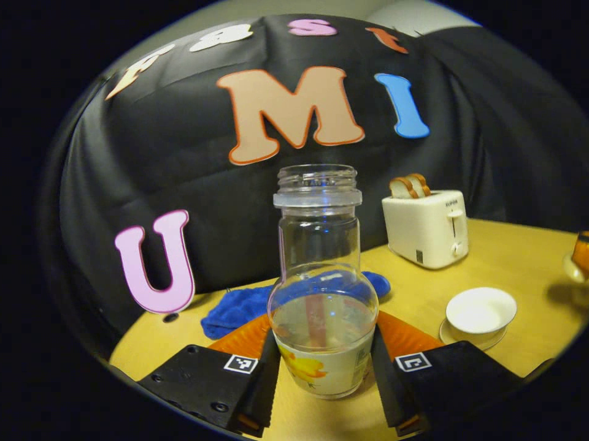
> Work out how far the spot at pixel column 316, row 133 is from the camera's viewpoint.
503 mm
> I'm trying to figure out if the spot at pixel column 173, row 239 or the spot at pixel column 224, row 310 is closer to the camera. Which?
the spot at pixel column 224, row 310
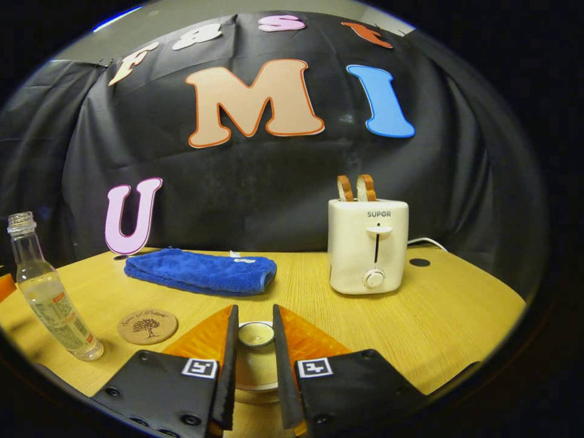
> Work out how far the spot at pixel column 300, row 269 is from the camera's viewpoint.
470 mm
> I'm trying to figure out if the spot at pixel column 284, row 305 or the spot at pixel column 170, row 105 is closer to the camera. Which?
the spot at pixel column 284, row 305
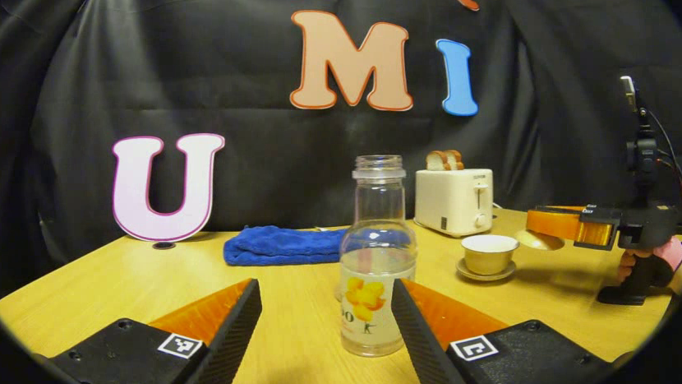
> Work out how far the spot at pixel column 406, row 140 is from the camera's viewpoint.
788 mm
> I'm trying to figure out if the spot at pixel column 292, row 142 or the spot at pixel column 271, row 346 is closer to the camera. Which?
the spot at pixel column 271, row 346
